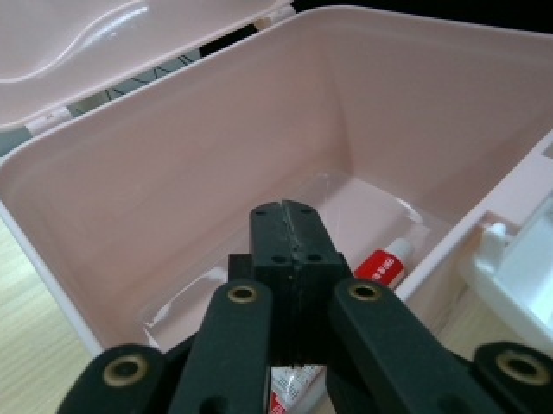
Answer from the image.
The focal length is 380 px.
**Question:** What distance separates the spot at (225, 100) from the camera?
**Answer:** 25.9 centimetres.

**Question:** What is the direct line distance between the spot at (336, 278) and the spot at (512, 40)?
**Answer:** 20.6 centimetres.

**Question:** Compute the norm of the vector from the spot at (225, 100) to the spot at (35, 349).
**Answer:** 20.1 centimetres.

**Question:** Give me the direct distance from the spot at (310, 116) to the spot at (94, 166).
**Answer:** 17.9 centimetres.

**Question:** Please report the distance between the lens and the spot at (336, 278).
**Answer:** 8.2 centimetres.

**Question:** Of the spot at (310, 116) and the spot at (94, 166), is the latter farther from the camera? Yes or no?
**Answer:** No.

